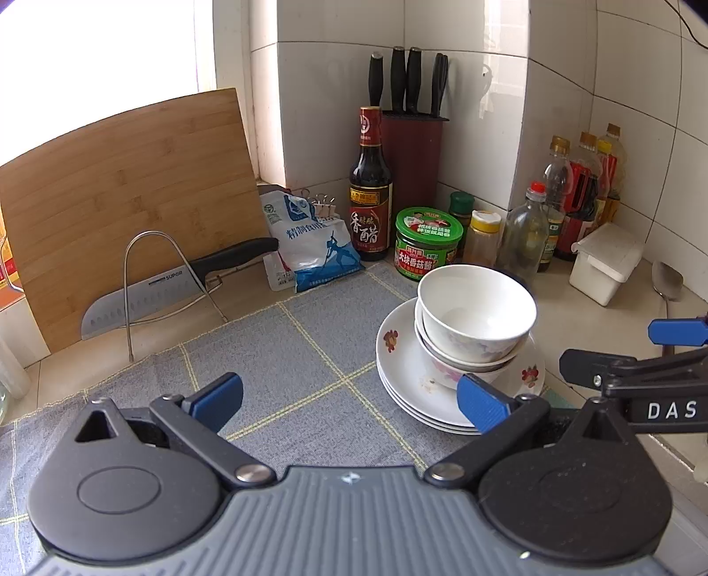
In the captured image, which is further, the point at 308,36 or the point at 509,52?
the point at 308,36

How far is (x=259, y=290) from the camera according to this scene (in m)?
0.481

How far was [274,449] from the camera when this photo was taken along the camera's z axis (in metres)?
0.282

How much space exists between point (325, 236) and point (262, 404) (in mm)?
261

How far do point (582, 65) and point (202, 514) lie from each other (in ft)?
2.742

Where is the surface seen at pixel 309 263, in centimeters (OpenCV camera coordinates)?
(-5.7, -4.8, 46.8)

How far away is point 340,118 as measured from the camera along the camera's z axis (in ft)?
1.630

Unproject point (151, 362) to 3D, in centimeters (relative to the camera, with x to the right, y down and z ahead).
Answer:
(-25.0, 8.2, 35.6)

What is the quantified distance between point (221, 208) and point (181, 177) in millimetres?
70

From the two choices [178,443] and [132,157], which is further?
[132,157]

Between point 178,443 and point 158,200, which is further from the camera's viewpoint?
point 158,200

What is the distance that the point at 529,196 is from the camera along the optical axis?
38.7 centimetres

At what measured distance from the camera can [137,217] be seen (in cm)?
33.7

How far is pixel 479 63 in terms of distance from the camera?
0.384 meters

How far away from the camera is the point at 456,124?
478 millimetres

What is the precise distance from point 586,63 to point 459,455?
83.1 cm

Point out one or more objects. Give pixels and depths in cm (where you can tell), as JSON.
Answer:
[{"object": "grey checked mat", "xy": [301, 355], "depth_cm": 37.9}, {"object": "wire rack", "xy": [146, 297]}, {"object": "cutting board", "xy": [124, 195], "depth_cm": 32.1}, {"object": "salt bag", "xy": [314, 244], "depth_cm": 46.9}]

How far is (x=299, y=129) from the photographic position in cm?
46.7
